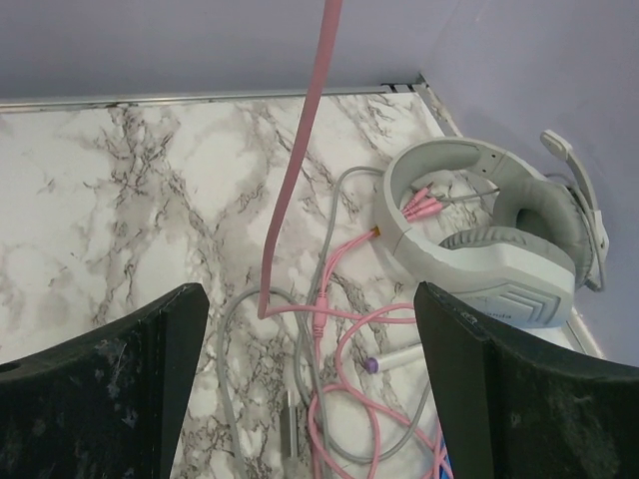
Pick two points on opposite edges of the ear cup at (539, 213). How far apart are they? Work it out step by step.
Actual size ≈ 10.3 cm
Edge pixels: (505, 188), (592, 252)
Size in pixels = √((592 − 505)² + (252 − 188)²) = 108 px
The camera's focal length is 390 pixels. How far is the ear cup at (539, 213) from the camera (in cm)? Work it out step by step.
Depth = focal length × actual size ÷ size in pixels = 390 × 10.3 ÷ 108 = 37.2 cm
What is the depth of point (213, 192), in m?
0.37
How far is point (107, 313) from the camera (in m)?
0.29
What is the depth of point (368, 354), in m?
0.33
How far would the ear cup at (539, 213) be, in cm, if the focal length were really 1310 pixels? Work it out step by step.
Depth = focal length × actual size ÷ size in pixels = 1310 × 10.3 ÷ 108 = 124.9 cm
